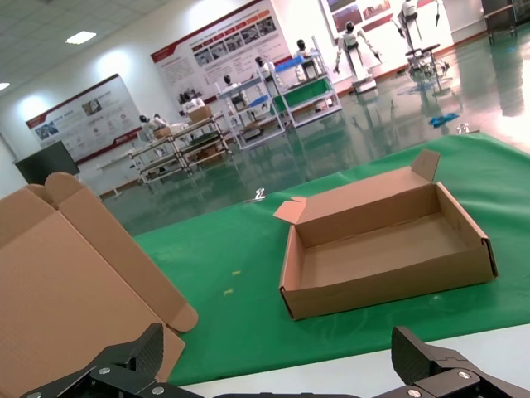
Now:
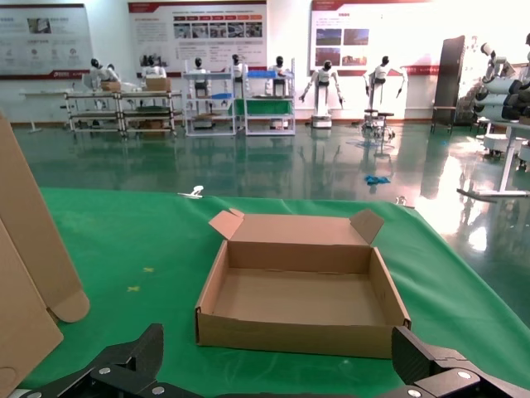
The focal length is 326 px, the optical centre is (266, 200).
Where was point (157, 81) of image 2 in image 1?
[198, 112]
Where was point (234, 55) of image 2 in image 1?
[257, 58]
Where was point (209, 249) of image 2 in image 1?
[282, 239]
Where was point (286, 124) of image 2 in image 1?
[329, 102]
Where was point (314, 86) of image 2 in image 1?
[344, 53]
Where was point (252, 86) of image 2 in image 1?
[284, 79]
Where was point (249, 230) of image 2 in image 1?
[313, 210]
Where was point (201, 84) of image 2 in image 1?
[237, 97]
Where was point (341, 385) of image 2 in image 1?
[436, 319]
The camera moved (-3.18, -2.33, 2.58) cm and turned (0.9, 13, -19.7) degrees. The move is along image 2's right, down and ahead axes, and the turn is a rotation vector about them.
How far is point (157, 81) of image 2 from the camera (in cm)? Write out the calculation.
In image 1: (198, 112)
Lens distortion: small
With the camera's turn undone = (198, 112) rotated by (-0.9, -13, 19.7) degrees = (154, 80)
Shift in x = 154 - 157 = -3 px, too small to triangulate
Depth by eye: about 493.3 cm
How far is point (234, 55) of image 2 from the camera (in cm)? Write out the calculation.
In image 1: (257, 58)
Lens distortion: small
With the camera's turn undone = (257, 58) rotated by (-0.9, -13, 19.7) degrees = (232, 55)
Shift in x = 232 - 234 = -2 px, too small to triangulate
Depth by eye: about 546.7 cm
